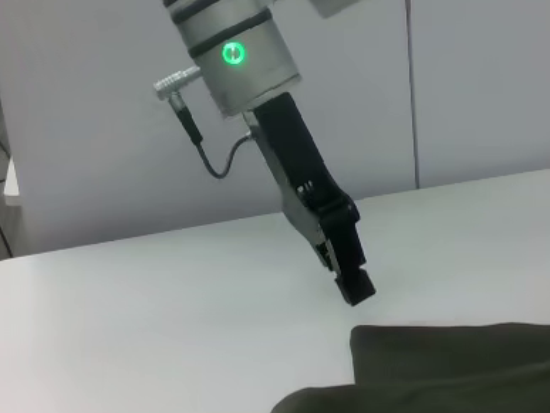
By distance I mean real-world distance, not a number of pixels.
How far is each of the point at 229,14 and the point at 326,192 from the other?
0.424 ft

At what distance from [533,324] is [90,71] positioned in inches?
18.41

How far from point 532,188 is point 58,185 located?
0.468 metres

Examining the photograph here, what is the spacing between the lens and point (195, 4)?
1.704 feet

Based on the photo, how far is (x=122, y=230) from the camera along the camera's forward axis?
34.42 inches

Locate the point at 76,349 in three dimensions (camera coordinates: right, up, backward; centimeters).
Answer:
(-14.3, -10.3, -63.1)

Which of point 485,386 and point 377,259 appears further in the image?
point 377,259

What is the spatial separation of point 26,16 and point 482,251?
0.458 m

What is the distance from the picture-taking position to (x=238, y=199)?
88.3 cm

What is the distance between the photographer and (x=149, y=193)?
0.866 meters

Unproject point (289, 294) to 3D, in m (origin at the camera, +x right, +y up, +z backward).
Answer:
(0.011, -0.069, -0.680)

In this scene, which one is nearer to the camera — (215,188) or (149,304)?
(149,304)

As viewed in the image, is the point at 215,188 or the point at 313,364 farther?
the point at 215,188

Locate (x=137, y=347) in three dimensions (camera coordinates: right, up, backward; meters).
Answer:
(-0.098, -0.100, -0.623)

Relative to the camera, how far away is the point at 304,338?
608 millimetres

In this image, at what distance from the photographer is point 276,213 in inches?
34.01

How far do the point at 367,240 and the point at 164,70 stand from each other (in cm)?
25.5

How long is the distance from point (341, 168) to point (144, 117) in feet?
0.689

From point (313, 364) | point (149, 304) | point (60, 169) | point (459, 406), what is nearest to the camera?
point (459, 406)

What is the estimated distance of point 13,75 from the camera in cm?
80.5

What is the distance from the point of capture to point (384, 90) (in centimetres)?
87.0

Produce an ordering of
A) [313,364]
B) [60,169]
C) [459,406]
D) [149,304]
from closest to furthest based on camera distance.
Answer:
1. [459,406]
2. [313,364]
3. [149,304]
4. [60,169]

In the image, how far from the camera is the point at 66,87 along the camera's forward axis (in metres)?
0.816
